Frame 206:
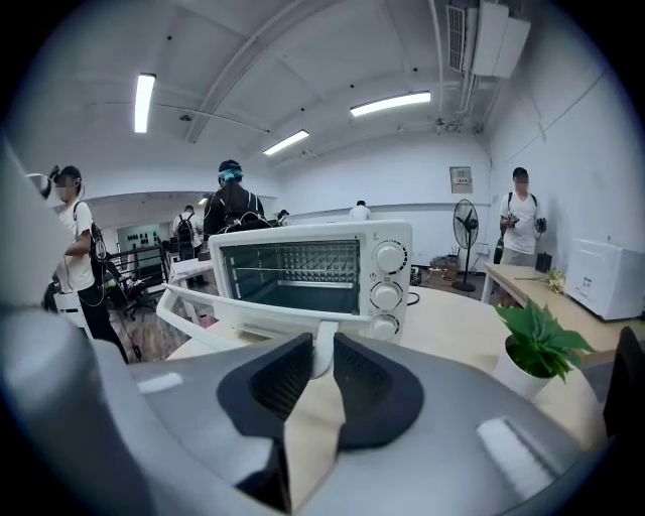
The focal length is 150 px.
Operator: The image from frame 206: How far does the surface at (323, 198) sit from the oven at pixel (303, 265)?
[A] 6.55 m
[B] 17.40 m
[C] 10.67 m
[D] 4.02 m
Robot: D
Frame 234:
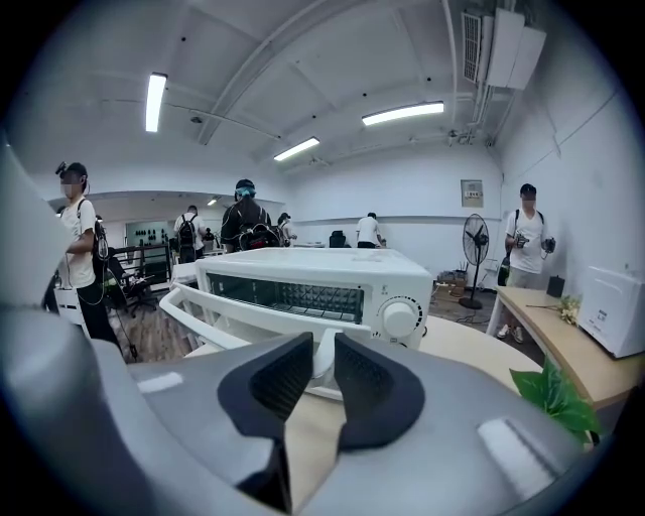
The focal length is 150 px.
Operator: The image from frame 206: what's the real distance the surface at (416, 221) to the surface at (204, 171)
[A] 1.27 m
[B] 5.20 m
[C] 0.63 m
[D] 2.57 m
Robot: B
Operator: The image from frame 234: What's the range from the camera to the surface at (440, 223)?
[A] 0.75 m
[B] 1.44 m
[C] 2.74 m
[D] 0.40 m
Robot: C
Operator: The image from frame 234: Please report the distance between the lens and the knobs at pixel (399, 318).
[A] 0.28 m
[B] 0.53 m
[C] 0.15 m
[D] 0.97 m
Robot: C
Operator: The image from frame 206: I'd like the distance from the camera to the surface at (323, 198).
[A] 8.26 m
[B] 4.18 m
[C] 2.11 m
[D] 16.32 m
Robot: B
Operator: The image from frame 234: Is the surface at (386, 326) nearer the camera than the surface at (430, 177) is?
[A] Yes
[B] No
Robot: A
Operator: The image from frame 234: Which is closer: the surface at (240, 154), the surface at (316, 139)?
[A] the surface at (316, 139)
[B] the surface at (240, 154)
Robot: A
